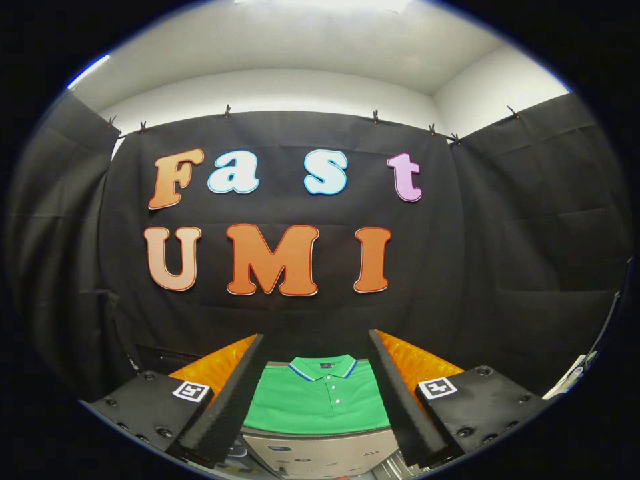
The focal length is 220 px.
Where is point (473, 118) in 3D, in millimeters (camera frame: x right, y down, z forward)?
(1226, -1120, 1070)

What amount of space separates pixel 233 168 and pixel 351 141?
616mm

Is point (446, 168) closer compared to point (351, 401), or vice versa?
point (351, 401)

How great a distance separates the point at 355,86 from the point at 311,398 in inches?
78.02

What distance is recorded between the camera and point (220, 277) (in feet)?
2.683

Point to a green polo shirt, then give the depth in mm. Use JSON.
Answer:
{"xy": [319, 400], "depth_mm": 316}

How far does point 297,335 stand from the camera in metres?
0.841

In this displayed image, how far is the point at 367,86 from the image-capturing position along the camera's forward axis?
48.85 inches

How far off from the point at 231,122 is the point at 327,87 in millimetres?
806

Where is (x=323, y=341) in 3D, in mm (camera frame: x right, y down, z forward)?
(17, 513, 855)

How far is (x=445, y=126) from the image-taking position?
135.5 centimetres

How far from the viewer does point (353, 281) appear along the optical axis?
2.966ft

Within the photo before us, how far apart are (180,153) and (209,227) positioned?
52.0cm

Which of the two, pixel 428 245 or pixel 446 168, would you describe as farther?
pixel 446 168

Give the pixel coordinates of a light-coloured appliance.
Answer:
(319,452)

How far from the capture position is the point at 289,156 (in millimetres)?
936

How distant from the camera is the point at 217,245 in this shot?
32.63 inches

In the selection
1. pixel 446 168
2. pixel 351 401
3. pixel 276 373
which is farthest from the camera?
pixel 446 168

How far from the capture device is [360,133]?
3.383 ft
